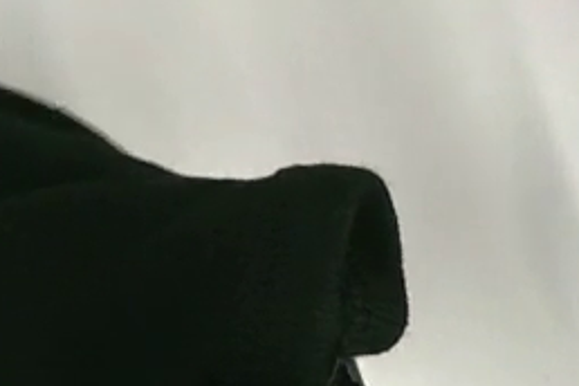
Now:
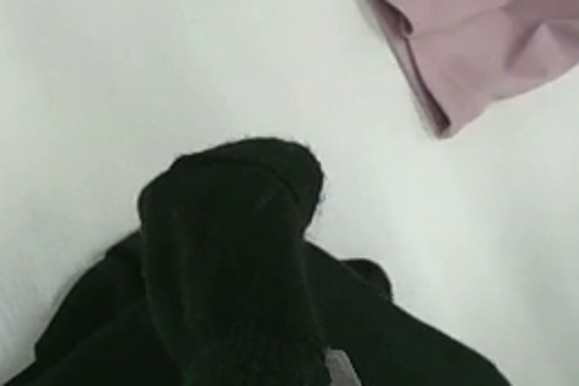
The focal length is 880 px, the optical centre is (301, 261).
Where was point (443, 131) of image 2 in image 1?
out of view
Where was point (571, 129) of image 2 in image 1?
out of view
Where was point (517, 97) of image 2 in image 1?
out of view
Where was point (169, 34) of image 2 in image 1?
out of view
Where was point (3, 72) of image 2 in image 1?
[281, 23]
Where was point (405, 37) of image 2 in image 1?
out of view
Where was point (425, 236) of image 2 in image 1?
out of view
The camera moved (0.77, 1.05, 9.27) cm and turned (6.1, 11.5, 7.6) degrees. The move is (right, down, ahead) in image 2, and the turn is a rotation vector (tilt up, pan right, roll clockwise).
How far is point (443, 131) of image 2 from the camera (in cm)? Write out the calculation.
In image 1: out of view, so can't triangulate
Depth by eye: about 48.3 cm
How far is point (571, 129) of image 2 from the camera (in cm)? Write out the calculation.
In image 1: out of view, so can't triangulate
Depth by eye: about 54.9 cm
